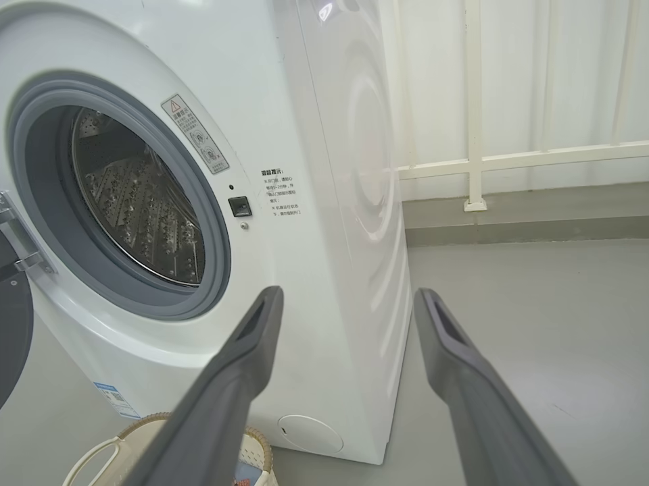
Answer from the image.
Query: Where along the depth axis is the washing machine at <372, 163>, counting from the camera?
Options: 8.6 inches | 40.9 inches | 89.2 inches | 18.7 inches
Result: 18.7 inches
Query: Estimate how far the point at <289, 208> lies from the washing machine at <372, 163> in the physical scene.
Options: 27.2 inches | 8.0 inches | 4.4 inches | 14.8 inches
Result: 8.0 inches
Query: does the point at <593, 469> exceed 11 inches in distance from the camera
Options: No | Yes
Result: Yes
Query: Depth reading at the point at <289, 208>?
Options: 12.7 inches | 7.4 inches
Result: 12.7 inches
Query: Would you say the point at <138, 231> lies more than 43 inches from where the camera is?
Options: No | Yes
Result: No
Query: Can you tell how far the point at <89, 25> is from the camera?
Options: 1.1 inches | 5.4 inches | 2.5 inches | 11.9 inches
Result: 11.9 inches
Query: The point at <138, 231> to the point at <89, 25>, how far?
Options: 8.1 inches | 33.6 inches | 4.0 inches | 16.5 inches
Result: 16.5 inches
